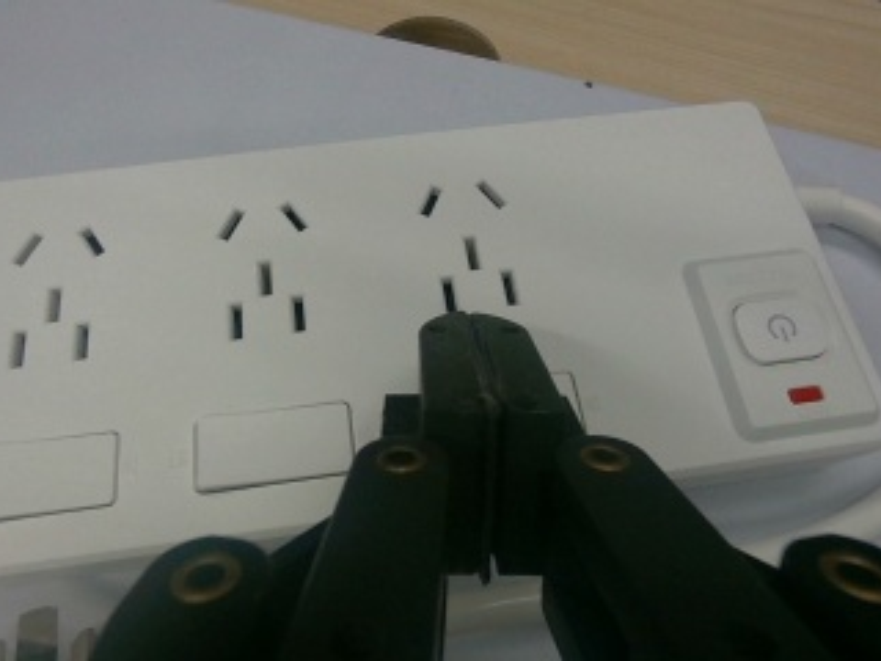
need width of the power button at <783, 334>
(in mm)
roughly 18 millimetres

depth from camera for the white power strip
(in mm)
roughly 121 millimetres

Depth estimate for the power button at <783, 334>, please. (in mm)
roughly 118 millimetres

